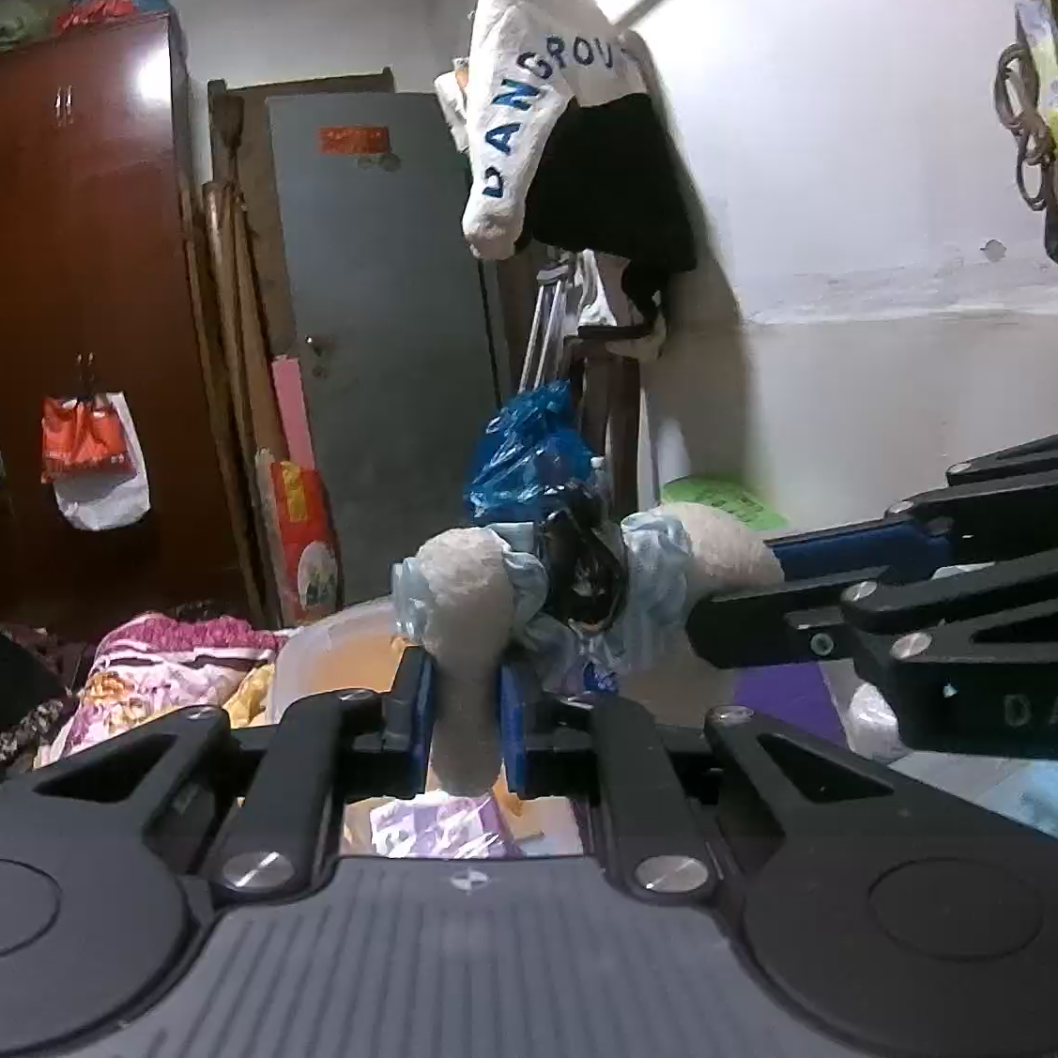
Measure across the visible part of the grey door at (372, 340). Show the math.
Actual size ~ 74.6 cm
Edge pixels: (297, 355), (489, 318)
Apparent size = sqrt((489 - 297)**2 + (355 - 318)**2) = 196 px
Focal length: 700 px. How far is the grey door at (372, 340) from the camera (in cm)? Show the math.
Distance from the camera = focal length * actual size / apparent size = 700 * 74.6 / 196 = 266.4 cm
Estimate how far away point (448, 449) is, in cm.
268.1
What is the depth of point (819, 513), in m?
1.076
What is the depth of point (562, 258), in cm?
170.8
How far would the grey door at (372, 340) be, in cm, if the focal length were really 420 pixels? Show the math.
Distance from the camera = focal length * actual size / apparent size = 420 * 74.6 / 196 = 159.9 cm
